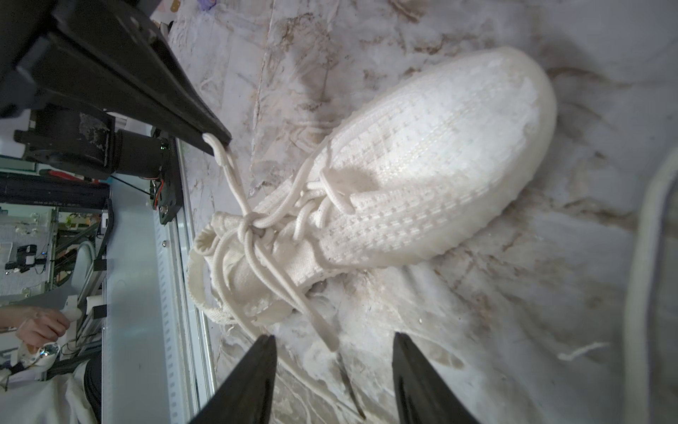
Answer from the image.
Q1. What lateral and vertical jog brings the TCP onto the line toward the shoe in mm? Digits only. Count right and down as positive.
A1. [38, -55]

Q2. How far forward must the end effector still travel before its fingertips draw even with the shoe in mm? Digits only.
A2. 43

